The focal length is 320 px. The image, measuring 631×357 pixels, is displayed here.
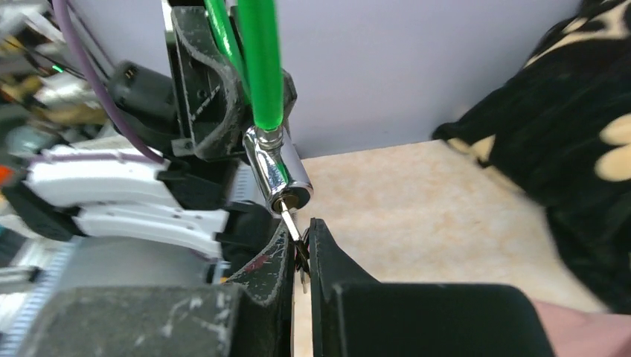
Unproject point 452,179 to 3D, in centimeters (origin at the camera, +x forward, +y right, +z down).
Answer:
(60.2, 25.6, -0.2)

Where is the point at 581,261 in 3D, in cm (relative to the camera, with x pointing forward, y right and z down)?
(44.5, 37.2, 11.3)

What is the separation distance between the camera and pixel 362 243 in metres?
0.550

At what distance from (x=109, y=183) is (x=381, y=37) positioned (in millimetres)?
479

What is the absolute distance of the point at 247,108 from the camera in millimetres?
156

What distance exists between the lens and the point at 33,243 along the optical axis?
2.291 ft

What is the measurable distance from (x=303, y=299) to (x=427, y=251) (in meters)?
0.450

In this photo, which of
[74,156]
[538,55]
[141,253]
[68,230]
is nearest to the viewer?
[74,156]

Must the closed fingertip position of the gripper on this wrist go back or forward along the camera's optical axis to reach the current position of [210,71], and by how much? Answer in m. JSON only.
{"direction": "forward", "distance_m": 0.032}

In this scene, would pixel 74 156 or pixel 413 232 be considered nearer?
pixel 74 156

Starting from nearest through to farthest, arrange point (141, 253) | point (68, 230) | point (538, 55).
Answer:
point (68, 230) → point (538, 55) → point (141, 253)

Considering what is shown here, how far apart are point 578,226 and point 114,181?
0.584m

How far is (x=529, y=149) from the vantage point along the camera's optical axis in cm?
47.4

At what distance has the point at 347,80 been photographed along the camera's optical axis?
63.0 centimetres

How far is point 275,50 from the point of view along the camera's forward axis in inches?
4.00

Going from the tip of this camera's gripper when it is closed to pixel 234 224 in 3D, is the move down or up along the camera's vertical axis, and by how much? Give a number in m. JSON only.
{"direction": "down", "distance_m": 0.040}

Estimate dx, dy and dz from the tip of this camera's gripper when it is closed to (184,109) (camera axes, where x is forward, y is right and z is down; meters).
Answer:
(0.061, -0.082, -0.067)

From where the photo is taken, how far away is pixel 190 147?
20.6 centimetres

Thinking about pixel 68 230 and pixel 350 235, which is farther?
pixel 350 235

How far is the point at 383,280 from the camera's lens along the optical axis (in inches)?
19.75

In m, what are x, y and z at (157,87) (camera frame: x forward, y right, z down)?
(0.274, -0.136, -0.080)

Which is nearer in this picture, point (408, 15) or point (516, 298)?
point (516, 298)

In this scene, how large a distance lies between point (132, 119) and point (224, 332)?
0.976ft

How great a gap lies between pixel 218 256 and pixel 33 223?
0.759ft

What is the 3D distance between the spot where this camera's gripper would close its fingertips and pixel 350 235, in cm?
43.0

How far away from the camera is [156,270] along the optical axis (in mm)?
589

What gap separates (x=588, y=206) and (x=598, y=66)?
0.190 metres
